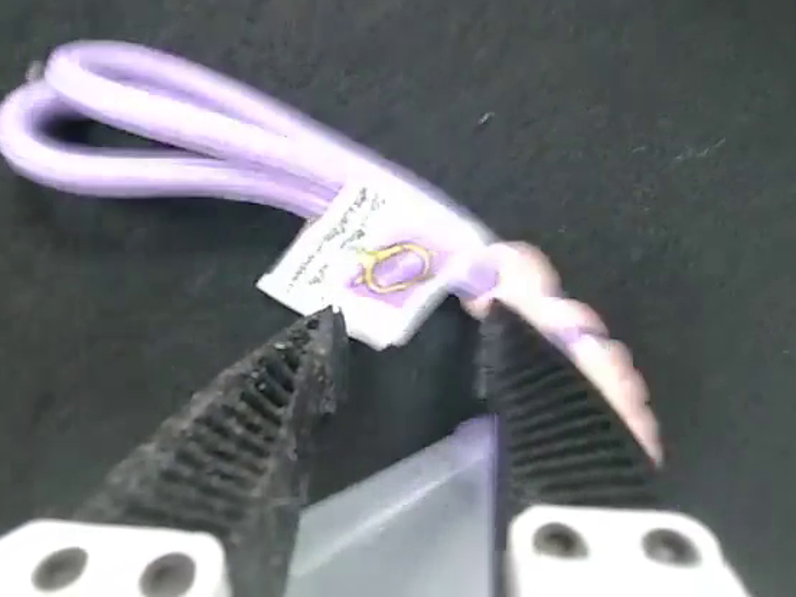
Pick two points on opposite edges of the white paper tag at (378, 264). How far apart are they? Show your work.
Real size ≈ 2.9 cm
Endpoints: (318, 219), (435, 306)
Size in the image = √((435 - 318)² + (306 - 219)²) = 146 px
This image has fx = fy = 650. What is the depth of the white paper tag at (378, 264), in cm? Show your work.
Distance = focal length × real size / size in the image = 650 × 2.9 / 146 = 12.9 cm
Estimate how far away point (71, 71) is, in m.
0.11
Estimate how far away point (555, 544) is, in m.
0.08
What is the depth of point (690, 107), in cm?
14.3
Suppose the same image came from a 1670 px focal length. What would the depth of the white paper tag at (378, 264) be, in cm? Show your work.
Distance = focal length × real size / size in the image = 1670 × 2.9 / 146 = 33.2 cm
